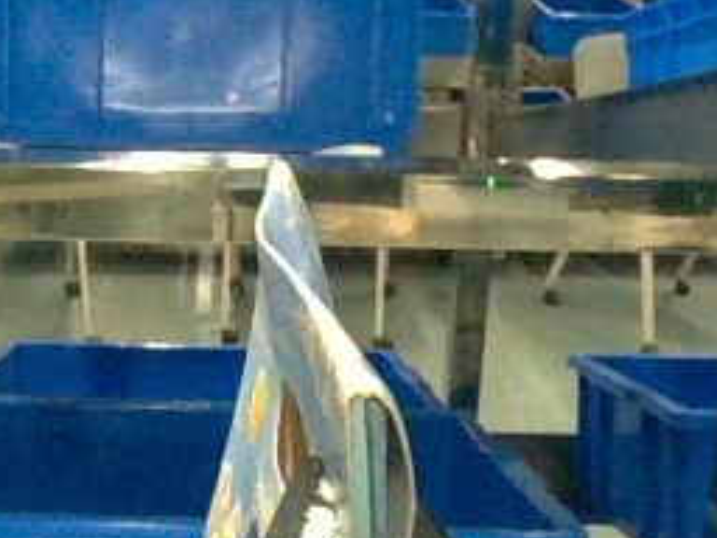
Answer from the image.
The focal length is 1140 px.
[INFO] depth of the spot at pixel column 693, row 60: 108.5 cm.
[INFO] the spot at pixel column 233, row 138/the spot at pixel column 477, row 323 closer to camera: The spot at pixel column 233, row 138.
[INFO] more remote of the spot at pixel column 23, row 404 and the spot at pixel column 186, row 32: The spot at pixel column 23, row 404.
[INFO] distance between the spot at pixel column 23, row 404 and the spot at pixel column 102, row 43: 36.4 cm.
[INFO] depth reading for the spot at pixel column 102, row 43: 79.7 cm.
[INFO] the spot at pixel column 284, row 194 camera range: 13.4 cm.
